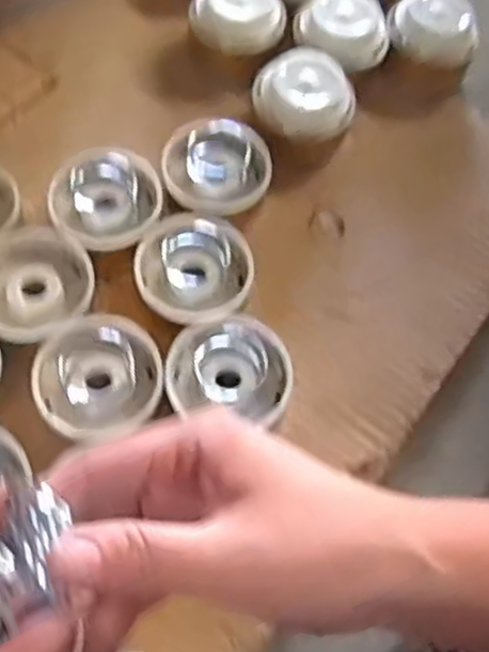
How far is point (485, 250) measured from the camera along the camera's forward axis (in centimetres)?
51.6

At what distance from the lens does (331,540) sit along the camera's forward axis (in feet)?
0.874

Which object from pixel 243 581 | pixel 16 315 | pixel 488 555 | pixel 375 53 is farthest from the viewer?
pixel 375 53

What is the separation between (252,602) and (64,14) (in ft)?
1.506

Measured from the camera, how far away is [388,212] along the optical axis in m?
0.530

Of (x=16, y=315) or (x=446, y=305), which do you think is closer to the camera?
(x=16, y=315)

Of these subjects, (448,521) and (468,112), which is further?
(468,112)

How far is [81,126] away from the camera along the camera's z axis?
53.8cm

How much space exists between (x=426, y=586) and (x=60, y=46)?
44.2cm

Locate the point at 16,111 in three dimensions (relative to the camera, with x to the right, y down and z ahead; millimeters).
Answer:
(-155, -145, 535)

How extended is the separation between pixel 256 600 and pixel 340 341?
24.5 centimetres

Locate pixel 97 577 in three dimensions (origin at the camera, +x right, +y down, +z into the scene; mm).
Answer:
(-43, 73, 241)

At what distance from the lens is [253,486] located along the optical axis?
0.273 metres

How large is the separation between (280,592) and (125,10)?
45.8 centimetres

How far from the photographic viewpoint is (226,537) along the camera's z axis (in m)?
0.260

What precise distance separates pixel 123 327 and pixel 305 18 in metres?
0.258

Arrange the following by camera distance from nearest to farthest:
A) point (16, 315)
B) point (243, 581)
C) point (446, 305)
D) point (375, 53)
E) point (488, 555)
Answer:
point (243, 581), point (488, 555), point (16, 315), point (446, 305), point (375, 53)

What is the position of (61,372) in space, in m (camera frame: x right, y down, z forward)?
(-0.097, 0.024, 0.427)

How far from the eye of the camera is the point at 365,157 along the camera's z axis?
0.542m

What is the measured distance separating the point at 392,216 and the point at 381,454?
0.161m

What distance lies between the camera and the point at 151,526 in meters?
0.255

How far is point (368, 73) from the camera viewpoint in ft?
1.888

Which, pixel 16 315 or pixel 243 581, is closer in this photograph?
pixel 243 581
